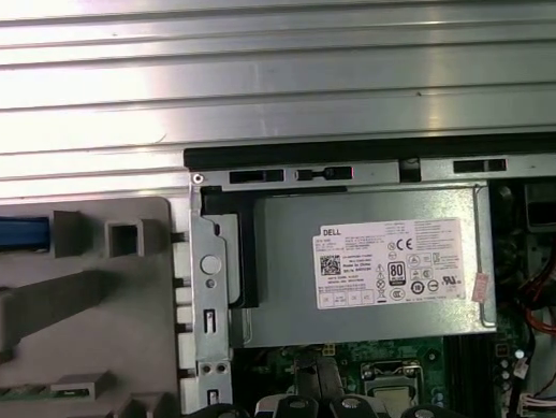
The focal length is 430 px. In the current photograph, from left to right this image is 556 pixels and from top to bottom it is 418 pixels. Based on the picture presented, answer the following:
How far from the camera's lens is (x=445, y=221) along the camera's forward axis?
0.711 feet

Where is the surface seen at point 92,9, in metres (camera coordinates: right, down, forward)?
(-0.167, -0.180, 0.384)

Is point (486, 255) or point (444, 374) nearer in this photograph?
point (486, 255)

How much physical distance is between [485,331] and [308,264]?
98mm

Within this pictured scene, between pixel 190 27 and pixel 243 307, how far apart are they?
28.3 cm

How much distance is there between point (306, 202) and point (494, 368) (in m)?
0.250

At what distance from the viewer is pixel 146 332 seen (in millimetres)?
370

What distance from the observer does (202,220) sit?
0.204 m

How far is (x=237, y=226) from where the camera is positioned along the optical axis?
0.676 ft

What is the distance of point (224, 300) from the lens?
0.665ft

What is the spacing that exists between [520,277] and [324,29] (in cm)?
27.3

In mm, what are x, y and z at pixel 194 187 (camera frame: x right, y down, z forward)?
(-41, -11, 209)

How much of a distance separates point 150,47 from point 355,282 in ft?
0.955

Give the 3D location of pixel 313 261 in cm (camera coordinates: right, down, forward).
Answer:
(1.8, 2.7, 21.7)

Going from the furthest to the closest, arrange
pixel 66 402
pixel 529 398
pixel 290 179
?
pixel 66 402
pixel 529 398
pixel 290 179

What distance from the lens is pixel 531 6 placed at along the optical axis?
380 millimetres

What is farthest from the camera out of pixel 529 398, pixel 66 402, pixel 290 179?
pixel 66 402

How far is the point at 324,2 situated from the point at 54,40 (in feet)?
0.809

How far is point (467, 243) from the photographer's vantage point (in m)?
0.216

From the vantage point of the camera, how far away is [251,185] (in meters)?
0.210

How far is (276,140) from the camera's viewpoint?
37.9 centimetres

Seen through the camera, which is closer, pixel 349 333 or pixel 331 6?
pixel 349 333

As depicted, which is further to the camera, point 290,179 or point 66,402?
point 66,402
